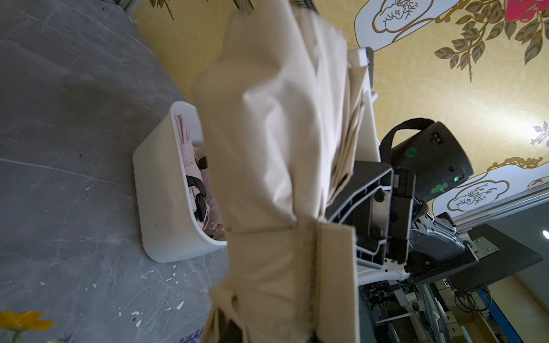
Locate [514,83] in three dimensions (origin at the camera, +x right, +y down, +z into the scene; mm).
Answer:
(605, -207, 573)

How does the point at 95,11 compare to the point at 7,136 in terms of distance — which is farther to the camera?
the point at 95,11

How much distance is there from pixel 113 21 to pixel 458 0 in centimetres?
81.3

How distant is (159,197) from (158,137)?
93 mm

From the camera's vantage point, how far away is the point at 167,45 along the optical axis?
0.689 m

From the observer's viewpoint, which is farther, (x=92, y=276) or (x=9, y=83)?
(x=9, y=83)

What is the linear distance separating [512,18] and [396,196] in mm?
689

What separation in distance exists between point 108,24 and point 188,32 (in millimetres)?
192

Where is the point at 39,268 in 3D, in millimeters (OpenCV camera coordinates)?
(-273, 106, 269)

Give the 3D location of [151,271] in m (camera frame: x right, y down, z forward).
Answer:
(-0.200, 0.153, 0.374)

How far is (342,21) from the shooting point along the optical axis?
59.5 cm

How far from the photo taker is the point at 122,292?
328 mm

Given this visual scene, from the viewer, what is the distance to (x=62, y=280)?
0.281 meters

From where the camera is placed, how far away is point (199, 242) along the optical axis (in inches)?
12.75

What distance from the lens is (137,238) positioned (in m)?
0.380

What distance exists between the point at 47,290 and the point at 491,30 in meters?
0.936

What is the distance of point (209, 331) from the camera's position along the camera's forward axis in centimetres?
8.2

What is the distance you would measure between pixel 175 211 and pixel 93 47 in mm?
397

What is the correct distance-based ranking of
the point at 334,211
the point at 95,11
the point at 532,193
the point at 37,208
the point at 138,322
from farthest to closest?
the point at 532,193
the point at 95,11
the point at 138,322
the point at 37,208
the point at 334,211

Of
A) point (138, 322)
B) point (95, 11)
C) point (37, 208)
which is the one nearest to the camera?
point (37, 208)

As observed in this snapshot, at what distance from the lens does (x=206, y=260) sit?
478 millimetres

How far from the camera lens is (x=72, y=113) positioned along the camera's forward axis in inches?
15.12

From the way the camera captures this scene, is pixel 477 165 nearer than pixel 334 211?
No
